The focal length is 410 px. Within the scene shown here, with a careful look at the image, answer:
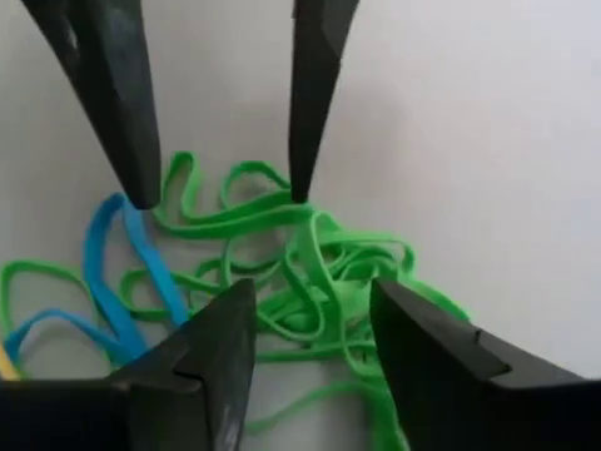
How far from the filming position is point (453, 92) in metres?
0.192

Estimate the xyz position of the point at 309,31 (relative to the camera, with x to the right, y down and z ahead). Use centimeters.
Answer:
(0.2, -4.4, 9.3)

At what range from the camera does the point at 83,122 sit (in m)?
0.171

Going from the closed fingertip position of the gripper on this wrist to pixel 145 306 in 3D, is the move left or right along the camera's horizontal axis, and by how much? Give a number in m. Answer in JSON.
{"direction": "left", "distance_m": 0.054}

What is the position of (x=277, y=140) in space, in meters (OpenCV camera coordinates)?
(-0.010, -0.035, 0.170)

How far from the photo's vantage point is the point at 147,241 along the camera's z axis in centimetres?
13.8

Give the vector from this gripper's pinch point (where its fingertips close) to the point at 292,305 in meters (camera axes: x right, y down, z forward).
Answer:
(-0.007, 0.005, 0.017)

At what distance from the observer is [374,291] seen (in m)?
0.103

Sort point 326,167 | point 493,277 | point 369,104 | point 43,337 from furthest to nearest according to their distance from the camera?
1. point 369,104
2. point 326,167
3. point 493,277
4. point 43,337

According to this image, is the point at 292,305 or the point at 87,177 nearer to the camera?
the point at 292,305

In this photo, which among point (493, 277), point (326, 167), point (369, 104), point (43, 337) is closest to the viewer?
point (43, 337)

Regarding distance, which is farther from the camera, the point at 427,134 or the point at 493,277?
the point at 427,134

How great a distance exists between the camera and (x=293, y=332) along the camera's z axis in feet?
0.410

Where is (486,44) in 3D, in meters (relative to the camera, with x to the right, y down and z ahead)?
(0.094, -0.092, 0.212)

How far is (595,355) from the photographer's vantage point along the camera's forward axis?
131 millimetres

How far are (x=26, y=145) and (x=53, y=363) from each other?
0.312 ft

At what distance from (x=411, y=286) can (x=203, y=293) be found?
6.7 centimetres

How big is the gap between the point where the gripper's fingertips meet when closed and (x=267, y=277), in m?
0.029

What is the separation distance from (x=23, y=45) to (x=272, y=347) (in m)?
0.196

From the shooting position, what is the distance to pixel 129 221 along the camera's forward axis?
142mm

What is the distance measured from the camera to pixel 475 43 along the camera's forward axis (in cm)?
21.3

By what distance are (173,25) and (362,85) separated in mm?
104

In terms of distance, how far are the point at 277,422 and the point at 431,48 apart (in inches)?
7.34

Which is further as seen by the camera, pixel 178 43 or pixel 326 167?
pixel 178 43

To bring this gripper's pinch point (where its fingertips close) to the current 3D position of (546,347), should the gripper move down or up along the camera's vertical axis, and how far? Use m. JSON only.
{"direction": "down", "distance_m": 0.019}

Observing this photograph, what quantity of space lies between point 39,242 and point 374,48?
0.174 m

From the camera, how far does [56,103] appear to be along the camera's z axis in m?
0.176
